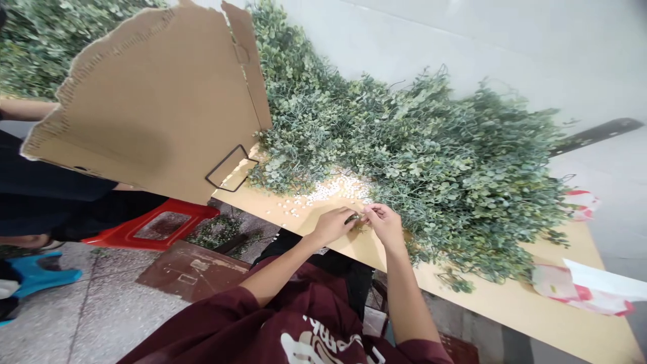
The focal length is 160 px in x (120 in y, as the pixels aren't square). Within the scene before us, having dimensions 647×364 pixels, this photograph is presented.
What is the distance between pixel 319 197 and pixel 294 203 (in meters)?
0.08

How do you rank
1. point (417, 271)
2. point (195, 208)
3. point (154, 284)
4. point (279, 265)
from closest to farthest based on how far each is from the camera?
point (279, 265) → point (417, 271) → point (154, 284) → point (195, 208)

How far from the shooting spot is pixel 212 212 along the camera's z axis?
110.7 cm

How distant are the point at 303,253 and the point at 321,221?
0.10 metres

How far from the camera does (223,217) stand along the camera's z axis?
1.11 metres

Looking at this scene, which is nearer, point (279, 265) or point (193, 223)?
point (279, 265)

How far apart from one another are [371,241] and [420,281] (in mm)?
164

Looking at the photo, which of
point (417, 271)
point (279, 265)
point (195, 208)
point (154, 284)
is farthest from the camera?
point (195, 208)

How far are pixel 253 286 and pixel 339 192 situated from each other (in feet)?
1.13

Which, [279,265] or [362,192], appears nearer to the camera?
[279,265]

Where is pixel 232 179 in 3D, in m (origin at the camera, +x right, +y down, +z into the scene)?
(-0.241, -0.009, 0.461)

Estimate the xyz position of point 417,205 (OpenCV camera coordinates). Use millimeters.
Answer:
(263, 80, 415)

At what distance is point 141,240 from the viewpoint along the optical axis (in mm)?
712

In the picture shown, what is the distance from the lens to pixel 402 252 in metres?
0.33

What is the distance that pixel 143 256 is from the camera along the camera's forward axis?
1.00m

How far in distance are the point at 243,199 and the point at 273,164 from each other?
16.7 cm

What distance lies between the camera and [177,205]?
30.98 inches

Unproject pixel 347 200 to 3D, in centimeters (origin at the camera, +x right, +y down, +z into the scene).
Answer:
(9.4, 7.2, 47.4)

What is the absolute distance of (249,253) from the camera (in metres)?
1.03

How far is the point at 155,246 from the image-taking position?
0.75m

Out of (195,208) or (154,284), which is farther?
(195,208)

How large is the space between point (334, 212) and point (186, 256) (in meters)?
0.57

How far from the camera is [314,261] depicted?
512 mm
